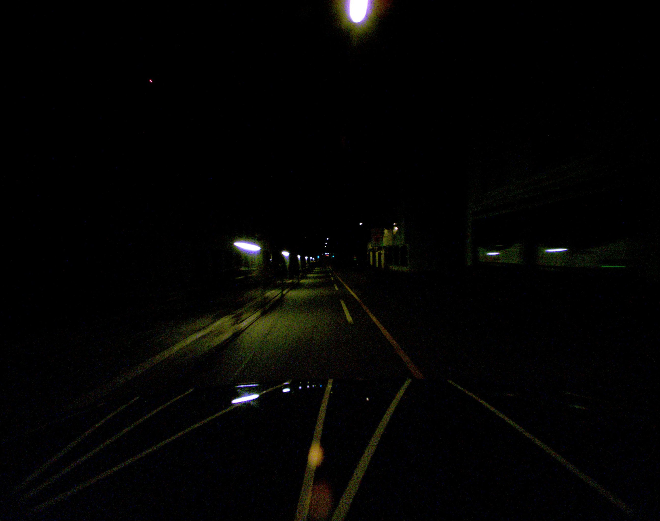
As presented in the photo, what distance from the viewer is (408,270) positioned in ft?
75.4

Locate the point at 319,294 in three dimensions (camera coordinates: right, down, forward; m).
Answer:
(-0.56, 1.51, 11.17)

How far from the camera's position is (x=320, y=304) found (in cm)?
872

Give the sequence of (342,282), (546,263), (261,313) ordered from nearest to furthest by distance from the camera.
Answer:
(261,313)
(546,263)
(342,282)

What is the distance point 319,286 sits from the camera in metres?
14.9

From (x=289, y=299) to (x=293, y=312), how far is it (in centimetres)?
246

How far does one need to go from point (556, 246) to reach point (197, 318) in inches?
497

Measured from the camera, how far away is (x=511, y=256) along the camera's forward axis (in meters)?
10.5

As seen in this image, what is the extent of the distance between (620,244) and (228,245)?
1215 inches

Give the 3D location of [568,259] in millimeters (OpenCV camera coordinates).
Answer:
(8160, -129, 7978)

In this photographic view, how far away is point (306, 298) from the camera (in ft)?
33.9

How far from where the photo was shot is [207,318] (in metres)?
7.04

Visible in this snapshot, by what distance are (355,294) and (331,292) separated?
1487 mm

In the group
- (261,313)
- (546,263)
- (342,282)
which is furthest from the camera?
(342,282)

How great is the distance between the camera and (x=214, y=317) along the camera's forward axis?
709 cm

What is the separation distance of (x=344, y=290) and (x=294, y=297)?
9.33 feet

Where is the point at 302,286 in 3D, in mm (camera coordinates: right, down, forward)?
(-1897, 1523, 15228)

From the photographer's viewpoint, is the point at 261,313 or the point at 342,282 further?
the point at 342,282

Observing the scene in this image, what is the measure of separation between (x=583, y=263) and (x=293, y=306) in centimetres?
978

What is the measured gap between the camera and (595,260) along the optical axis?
718 centimetres

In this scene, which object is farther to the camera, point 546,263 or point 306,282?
point 306,282

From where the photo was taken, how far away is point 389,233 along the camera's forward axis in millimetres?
27924
